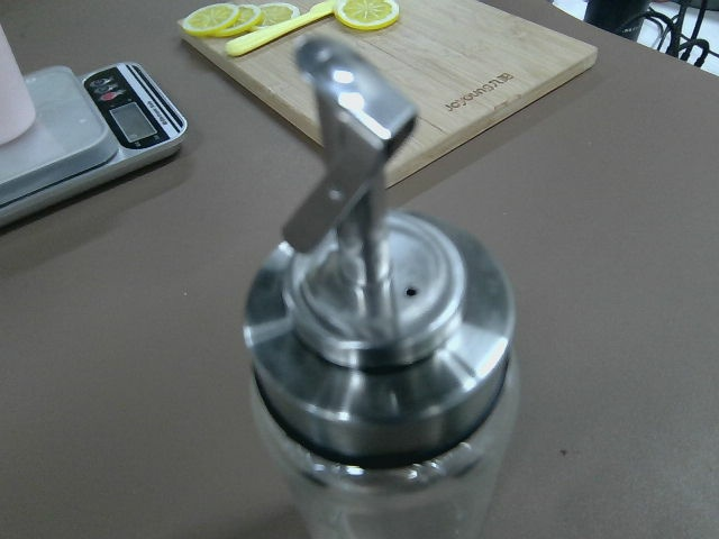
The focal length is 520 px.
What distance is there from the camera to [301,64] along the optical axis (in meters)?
0.068

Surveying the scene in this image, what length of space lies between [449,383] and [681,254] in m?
0.282

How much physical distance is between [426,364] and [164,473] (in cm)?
20.3

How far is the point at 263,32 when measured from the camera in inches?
18.75

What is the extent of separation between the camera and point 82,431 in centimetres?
26.0

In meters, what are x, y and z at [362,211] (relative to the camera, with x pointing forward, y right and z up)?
(0.080, 0.000, 0.009)

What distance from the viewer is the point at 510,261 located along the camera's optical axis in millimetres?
313

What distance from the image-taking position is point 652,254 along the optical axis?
0.308 m

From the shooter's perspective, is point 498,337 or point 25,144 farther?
point 25,144

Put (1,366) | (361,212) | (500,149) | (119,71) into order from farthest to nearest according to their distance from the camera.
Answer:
1. (119,71)
2. (500,149)
3. (1,366)
4. (361,212)

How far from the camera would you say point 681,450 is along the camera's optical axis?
0.233m

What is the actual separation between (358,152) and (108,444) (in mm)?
246

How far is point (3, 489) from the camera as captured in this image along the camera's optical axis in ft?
0.799

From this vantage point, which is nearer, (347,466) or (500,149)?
(347,466)

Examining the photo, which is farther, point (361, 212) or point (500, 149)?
point (500, 149)

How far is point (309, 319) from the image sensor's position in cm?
9.0

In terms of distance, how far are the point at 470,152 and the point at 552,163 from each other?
5.8 cm

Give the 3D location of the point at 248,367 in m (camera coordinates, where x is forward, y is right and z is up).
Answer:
(0.277, -0.060, -0.053)

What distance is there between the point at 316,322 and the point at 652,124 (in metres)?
0.392

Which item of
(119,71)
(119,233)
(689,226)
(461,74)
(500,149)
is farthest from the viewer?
(119,71)

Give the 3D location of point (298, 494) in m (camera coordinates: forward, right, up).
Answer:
(0.115, -0.014, -0.050)

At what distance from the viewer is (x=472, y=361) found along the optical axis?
0.290 ft

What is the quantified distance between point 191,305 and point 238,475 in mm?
109
